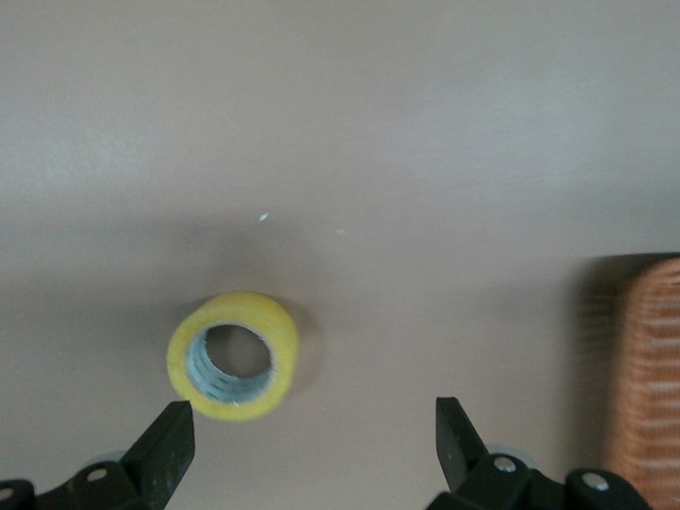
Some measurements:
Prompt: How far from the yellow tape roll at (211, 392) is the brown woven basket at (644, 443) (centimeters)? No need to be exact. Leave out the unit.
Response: 38

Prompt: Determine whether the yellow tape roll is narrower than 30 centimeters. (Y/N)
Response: Y

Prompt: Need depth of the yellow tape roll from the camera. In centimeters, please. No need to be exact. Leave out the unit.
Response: 37

